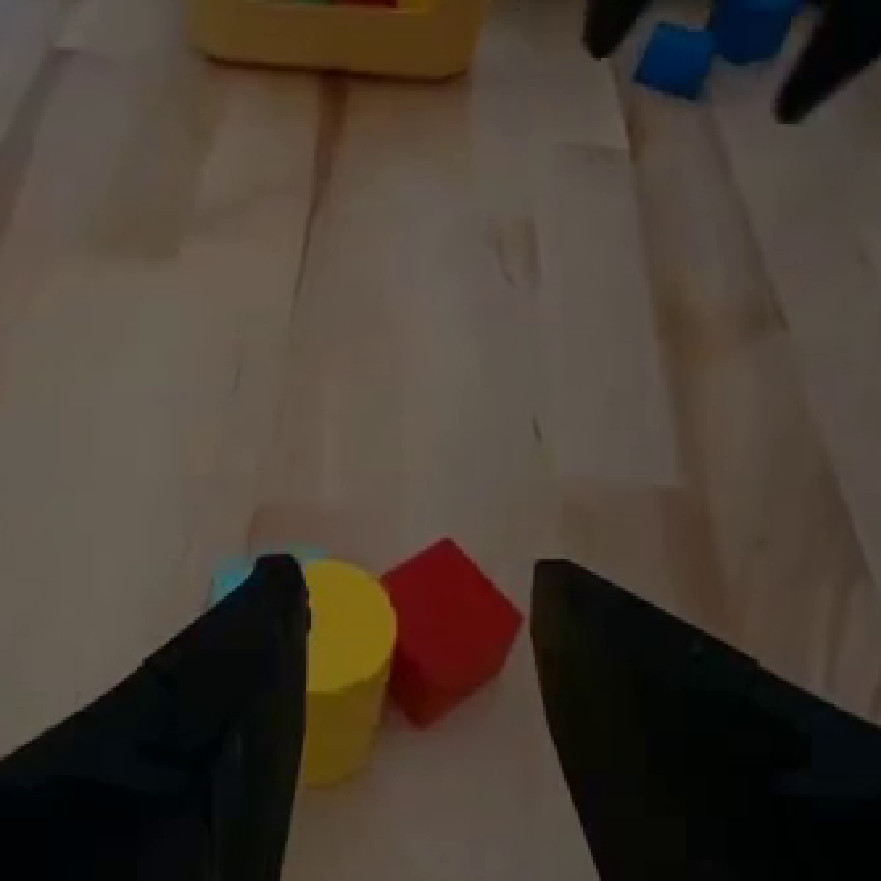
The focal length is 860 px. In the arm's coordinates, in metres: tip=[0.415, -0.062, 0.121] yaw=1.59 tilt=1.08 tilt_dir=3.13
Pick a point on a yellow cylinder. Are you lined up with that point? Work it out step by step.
Yellow cylinder: at (346, 652)
Spot straight below the gripper: (372, 875)
Gap right in the picture ≈ -0.010 m
Gap up in the picture ≈ 0.023 m
Picture right, in the arm's axes = (cos(yaw), sin(yaw)) = (cos(1.59), sin(1.59)) = (-0.019, 1.000)
Picture up, in the arm's axes = (-sin(yaw), cos(yaw)) = (-1.000, -0.019)
Move = gap right × picture right + gap up × picture up = -0.010 × (-0.019, 1.000) + 0.023 × (-1.000, -0.019) = (-0.023, -0.010) m
Target = tip + move = (0.415, -0.062) + (-0.023, -0.010) = (0.392, -0.072) m
Distance to move = √((-0.023)² + (-0.010)²) = 0.025 m
Lined up (within 0.02 m)? 0.025 ≥ 0.02, so no
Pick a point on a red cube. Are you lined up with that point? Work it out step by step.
Red cube: at (447, 623)
Spot straight below the gripper: (372, 875)
Gap right in the picture ≈ 0.016 m
Gap up in the picture ≈ 0.047 m
Picture right, in the arm's axes = (cos(yaw), sin(yaw)) = (cos(1.59), sin(1.59)) = (-0.019, 1.000)
Picture up, in the arm's axes = (-sin(yaw), cos(yaw)) = (-1.000, -0.019)
Move = gap right × picture right + gap up × picture up = 0.016 × (-0.019, 1.000) + 0.047 × (-1.000, -0.019) = (-0.047, 0.015) m
Target = tip + move = (0.415, -0.062) + (-0.047, 0.015) = (0.368, -0.047) m
Distance to move = √((-0.047)² + 0.015²) = 0.049 m
Lined up (within 0.02 m)? 0.049 ≥ 0.02, so no
